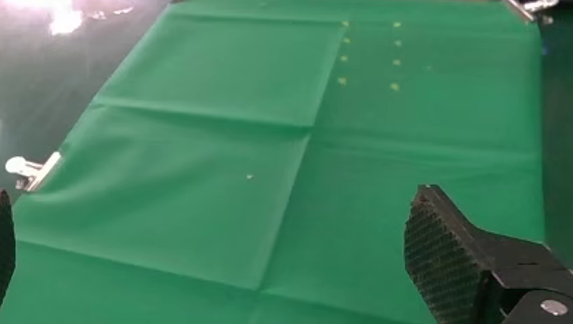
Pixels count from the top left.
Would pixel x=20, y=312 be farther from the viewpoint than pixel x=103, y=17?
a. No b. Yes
a
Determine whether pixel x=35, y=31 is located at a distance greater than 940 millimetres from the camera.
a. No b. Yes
b
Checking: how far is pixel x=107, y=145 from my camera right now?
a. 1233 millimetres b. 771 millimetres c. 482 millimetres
b
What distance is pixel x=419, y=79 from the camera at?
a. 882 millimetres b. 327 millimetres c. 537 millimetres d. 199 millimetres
a
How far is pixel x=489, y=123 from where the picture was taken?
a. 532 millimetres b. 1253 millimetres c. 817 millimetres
c
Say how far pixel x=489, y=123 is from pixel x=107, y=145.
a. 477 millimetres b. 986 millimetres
a
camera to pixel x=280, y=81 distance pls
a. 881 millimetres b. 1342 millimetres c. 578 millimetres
a
